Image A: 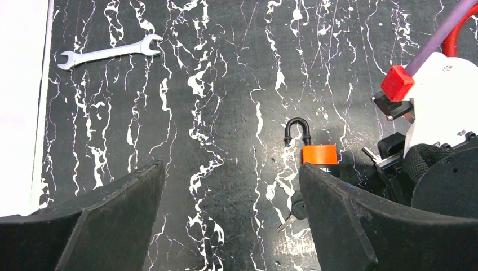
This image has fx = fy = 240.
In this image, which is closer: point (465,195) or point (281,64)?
Point (465,195)
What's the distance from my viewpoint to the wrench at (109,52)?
0.400 m
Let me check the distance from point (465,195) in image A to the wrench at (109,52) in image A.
0.458 m
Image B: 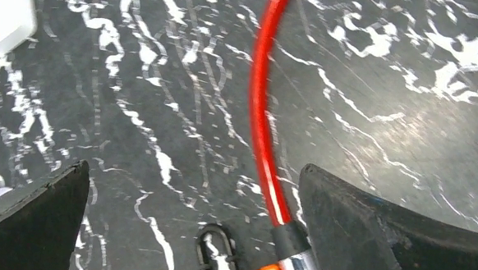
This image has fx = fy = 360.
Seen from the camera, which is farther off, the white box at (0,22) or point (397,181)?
The white box at (0,22)
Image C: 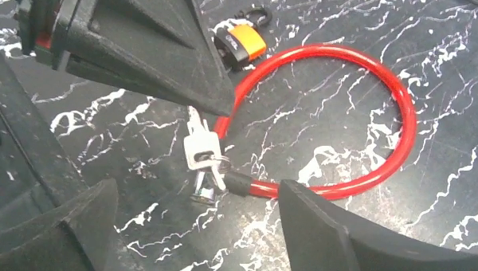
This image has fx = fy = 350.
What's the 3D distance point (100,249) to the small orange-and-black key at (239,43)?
0.294 m
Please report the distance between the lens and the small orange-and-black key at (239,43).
0.373 m
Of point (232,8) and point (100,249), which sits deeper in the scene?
Point (232,8)
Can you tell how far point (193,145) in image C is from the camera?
0.160 m
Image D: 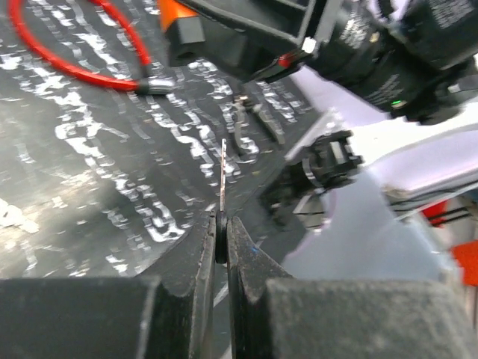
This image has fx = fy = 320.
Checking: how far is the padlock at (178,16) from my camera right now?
0.190 m
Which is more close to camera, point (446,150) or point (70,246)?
Point (70,246)
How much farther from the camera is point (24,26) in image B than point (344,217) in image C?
0.297 m
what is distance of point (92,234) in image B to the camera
0.320 m
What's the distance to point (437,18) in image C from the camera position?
0.436 m
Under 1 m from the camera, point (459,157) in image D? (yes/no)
Yes
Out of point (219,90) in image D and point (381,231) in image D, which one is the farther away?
Point (381,231) in image D
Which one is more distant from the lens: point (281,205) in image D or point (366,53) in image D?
Point (281,205) in image D
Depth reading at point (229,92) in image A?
0.364 m
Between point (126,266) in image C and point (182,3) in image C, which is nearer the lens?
Point (182,3) in image C
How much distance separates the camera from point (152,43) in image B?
0.333 m
